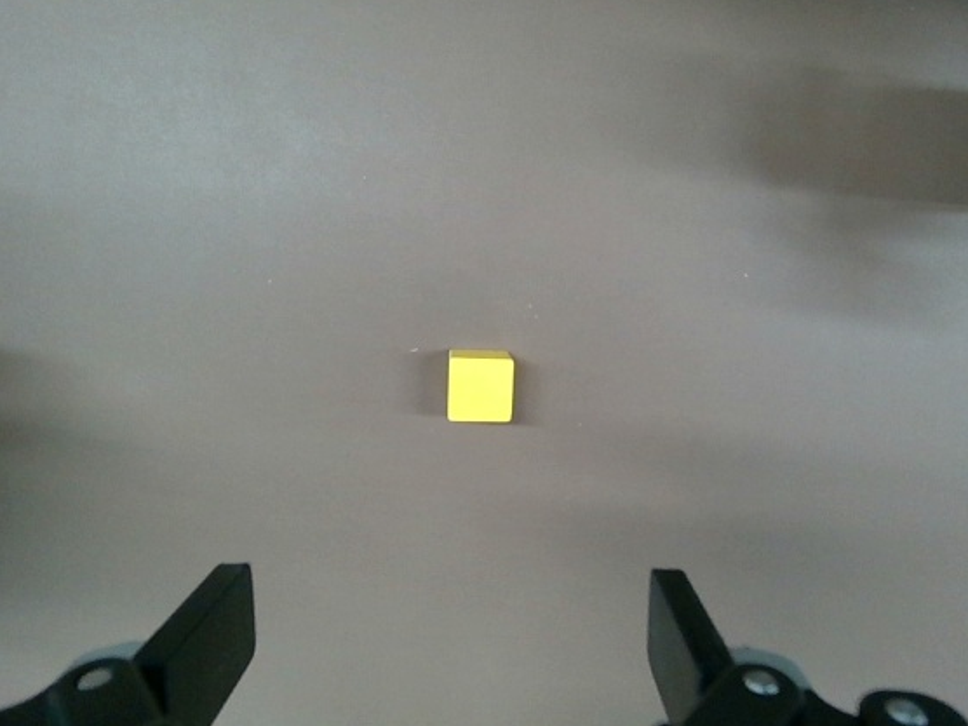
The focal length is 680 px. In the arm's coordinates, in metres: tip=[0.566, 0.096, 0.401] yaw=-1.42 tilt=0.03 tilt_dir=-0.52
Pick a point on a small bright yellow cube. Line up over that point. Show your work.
Small bright yellow cube: pixel (481, 373)
Going straight down, the gripper lands at: (475, 375)
Offset right in the picture ≈ 0.004 m
Offset up in the picture ≈ 0.001 m
Picture right, in the arm's axes = (cos(yaw), sin(yaw)) = (cos(-1.42), sin(-1.42)) = (0.150, -0.989)
Picture up, in the arm's axes = (-sin(yaw), cos(yaw)) = (0.989, 0.150)
Move = offset right × picture right + offset up × picture up = 0.004 × (0.150, -0.989) + 0.001 × (0.989, 0.150) = (0.002, -0.004) m
New position = tip + move = (0.566, 0.096) + (0.002, -0.004) = (0.568, 0.092) m
Length of the move = √(0.002² + (-0.004)²) = 0.004 m
Lined up to begin with (within 0.02 m)? 0.004 < 0.02, so yes
